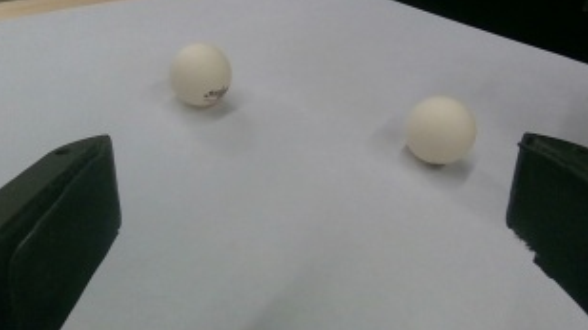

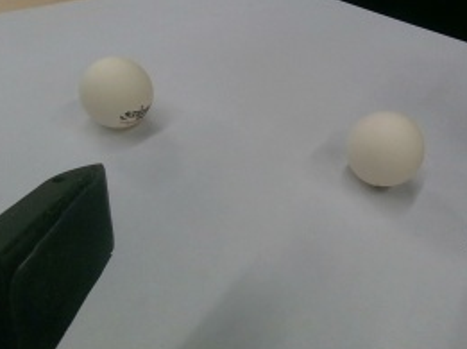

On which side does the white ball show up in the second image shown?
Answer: Left.
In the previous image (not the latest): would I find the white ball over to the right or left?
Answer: Left.
